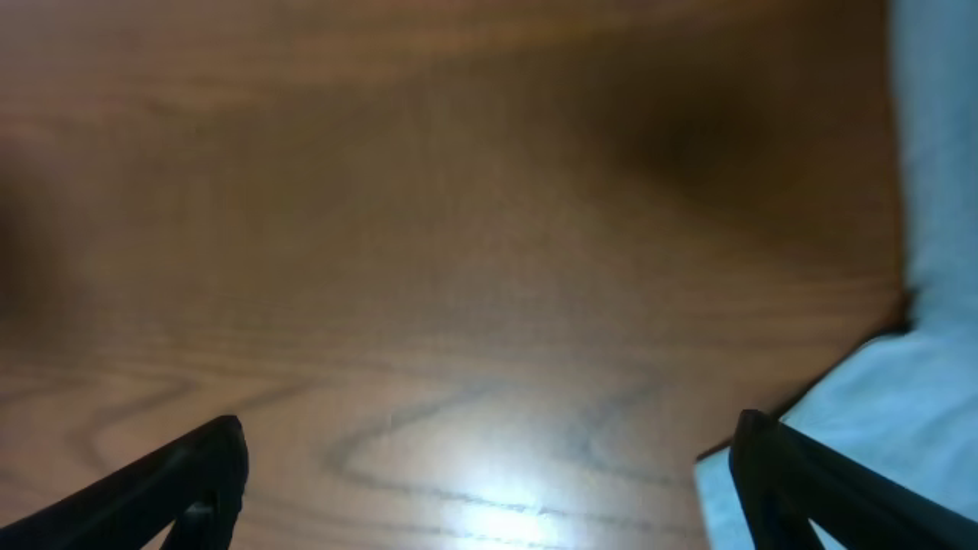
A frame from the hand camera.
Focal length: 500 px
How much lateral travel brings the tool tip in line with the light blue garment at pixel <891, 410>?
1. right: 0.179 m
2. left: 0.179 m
1
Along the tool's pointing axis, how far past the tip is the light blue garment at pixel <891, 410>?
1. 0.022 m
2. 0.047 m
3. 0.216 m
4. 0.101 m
4
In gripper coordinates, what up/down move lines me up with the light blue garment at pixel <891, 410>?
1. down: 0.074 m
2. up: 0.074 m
1
